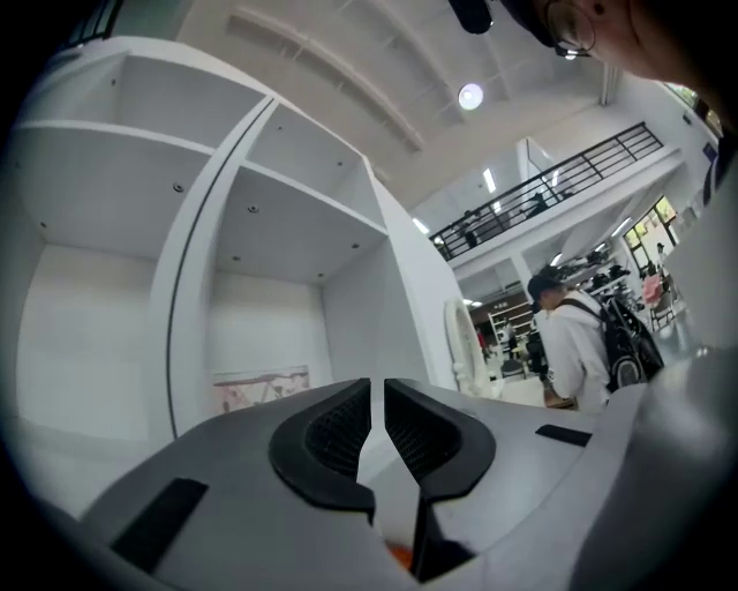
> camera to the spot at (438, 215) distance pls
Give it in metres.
4.298 m
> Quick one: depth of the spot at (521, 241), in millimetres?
2605 mm
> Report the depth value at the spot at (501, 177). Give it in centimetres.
323.4 cm
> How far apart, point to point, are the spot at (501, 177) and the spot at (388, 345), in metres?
5.232 m
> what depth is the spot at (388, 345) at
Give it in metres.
0.293 m
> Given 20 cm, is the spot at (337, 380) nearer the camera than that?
no
